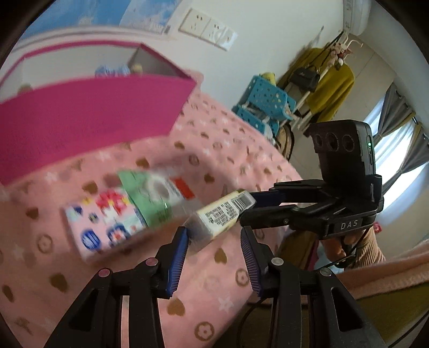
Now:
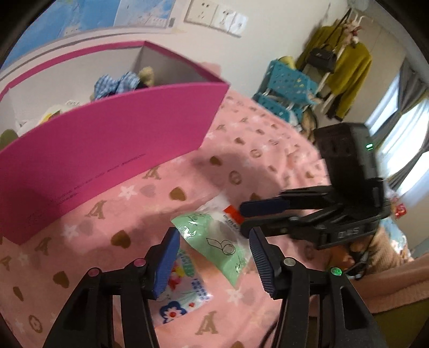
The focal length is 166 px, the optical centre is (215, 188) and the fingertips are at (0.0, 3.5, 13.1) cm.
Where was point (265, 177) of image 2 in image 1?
[222, 164]
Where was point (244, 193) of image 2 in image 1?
[199, 172]
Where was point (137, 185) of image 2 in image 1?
[111, 152]
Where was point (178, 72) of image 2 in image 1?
[161, 71]
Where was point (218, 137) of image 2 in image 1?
[186, 129]
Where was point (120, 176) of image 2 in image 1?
[100, 142]
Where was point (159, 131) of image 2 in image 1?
[135, 109]
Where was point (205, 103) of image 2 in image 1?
[174, 94]
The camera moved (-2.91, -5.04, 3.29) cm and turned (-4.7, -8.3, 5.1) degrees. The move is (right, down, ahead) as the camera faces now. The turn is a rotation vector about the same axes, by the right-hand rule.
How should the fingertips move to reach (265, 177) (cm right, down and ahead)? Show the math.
In image 1: (222, 164)
Lens distortion: small
Without the rotation = (222, 164) rotated by (4.7, 8.3, -5.1) degrees = (244, 148)
Parallax in y = 148 - 177 = -29 px
Pixels from centre = 148 - 188 = -40 px
Depth = (focal length * move down - pixels from centre * move ahead) / parallax = (166 * (-5.04) - (-40) * 3.29) / (-29) = (-836.64 - (-131.6)) / (-29) = -705.04 / (-29) = 24.3 cm
Right of the camera ~ 7.7 cm
Down from the camera ~ -1.7 cm
Offset = (right, down, depth) - fingertips = (7.7, -1.7, 24.3) - (0.0, 3.5, 13.1) = (7.7, -5.2, 11.2) cm
Would closing now pinch that exact spot? no
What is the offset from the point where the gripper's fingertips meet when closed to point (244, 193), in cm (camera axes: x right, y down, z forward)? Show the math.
In image 1: (199, 172)
Lens distortion: small
Without the rotation = (199, 172) rotated by (4.7, 8.3, -5.1) degrees = (221, 159)
Parallax in y = 159 - 193 = -34 px
Pixels from centre = 159 - 188 = -29 px
Depth = (focal length * move down - pixels from centre * move ahead) / parallax = (166 * (-5.04) - (-29) * 3.29) / (-34) = (-836.64 - (-95.41)) / (-34) = -741.23 / (-34) = 21.8 cm
Right of the camera = (x - centre x) * depth / focal length = (244 - 215) * 21.8 / 166 = 3.8 cm
Down from the camera = (y - centre y) * depth / focal length = (193 - 188) * 21.8 / 166 = 0.7 cm
Offset = (right, down, depth) - fingertips = (3.8, 0.7, 21.8) - (0.0, 3.5, 13.1) = (3.8, -2.8, 8.7) cm
Would closing now pinch that exact spot? no
